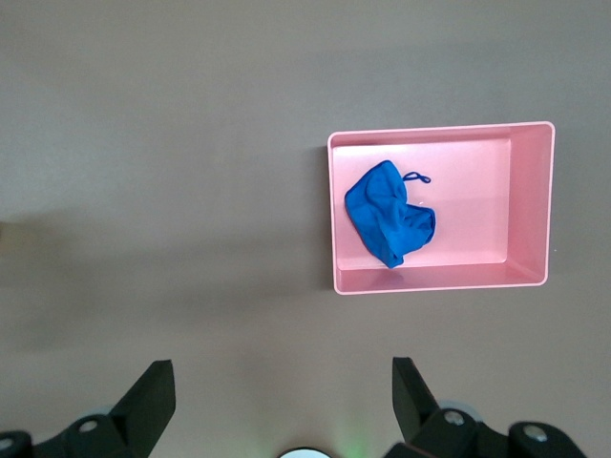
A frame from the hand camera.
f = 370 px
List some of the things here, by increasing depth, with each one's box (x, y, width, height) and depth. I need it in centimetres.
blue fabric pouch: [345, 160, 90, 108], 57.3 cm
pink plastic bin: [328, 122, 227, 173], 62.9 cm

